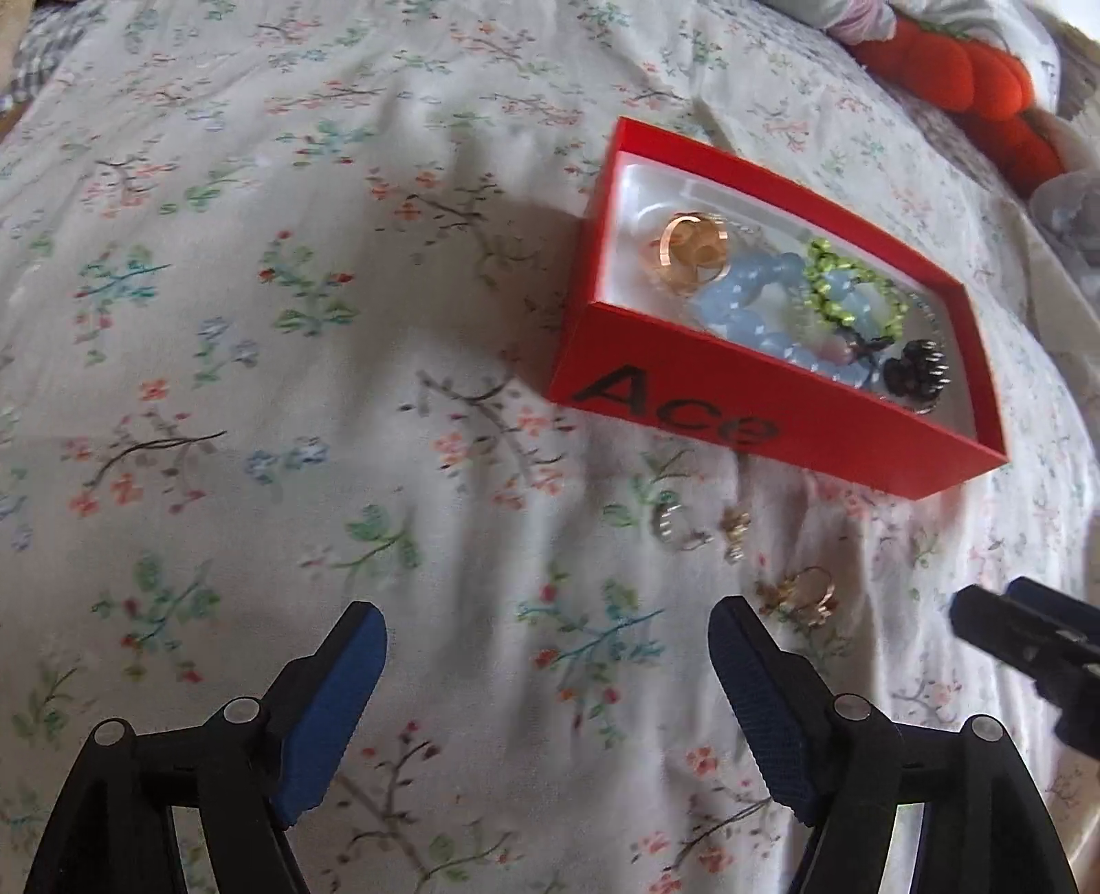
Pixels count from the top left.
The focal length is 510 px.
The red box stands 0.063 metres high.
